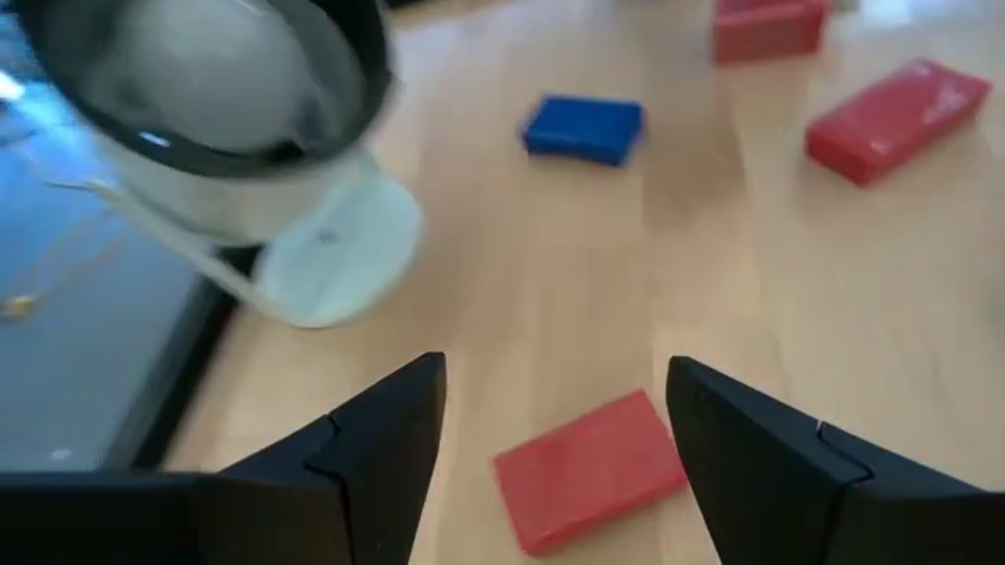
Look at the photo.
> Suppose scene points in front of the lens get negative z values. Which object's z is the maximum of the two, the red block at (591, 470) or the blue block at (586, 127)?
the red block
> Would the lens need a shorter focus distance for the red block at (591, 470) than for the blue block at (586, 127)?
yes
